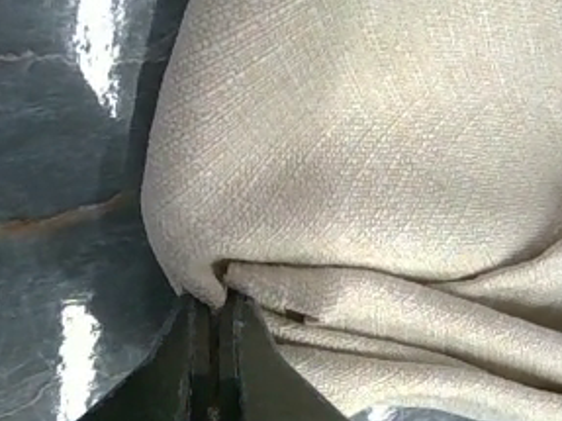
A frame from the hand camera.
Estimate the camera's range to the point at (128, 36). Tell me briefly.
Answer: About 0.118 metres from the camera.
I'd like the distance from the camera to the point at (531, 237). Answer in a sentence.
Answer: The point at (531, 237) sits about 0.175 metres away.
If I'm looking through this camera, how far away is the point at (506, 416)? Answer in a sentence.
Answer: Its depth is about 0.185 metres.
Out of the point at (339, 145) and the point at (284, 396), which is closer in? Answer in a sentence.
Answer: That would be the point at (284, 396).
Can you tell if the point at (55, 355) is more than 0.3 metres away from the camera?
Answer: no
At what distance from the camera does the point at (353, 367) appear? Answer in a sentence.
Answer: It's 0.157 metres away.
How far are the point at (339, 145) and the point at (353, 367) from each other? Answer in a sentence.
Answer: That's roughly 0.047 metres.
